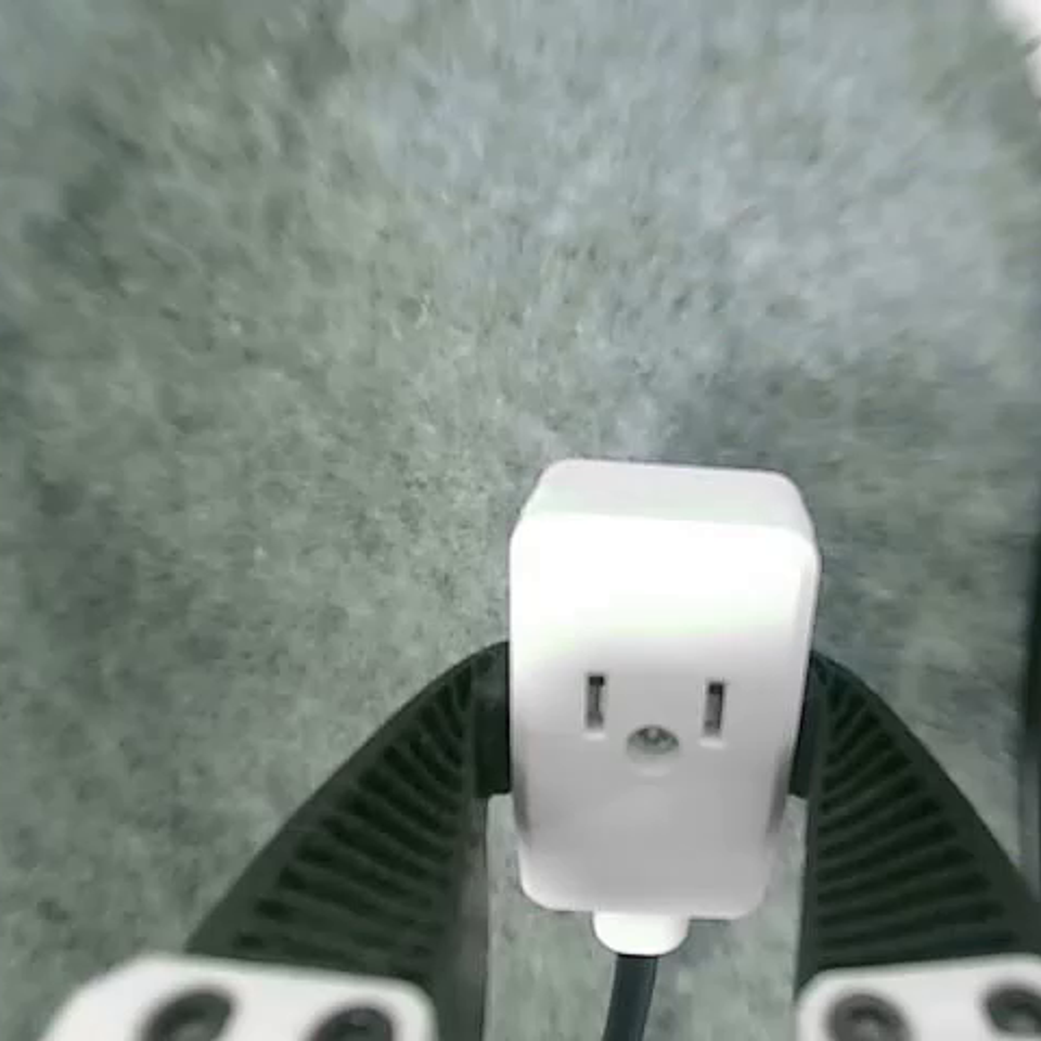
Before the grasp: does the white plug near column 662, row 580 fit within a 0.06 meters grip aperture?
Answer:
Yes
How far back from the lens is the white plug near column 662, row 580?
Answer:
Approx. 10.5 centimeters
